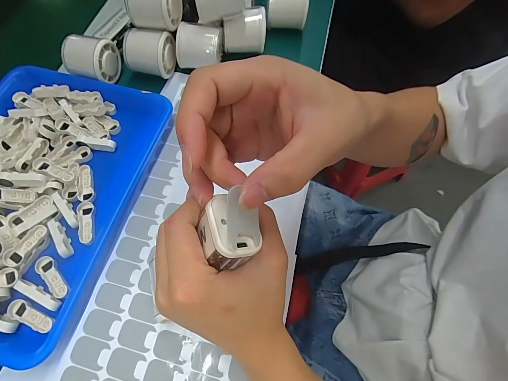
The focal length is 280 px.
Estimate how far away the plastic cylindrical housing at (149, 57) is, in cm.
39.2
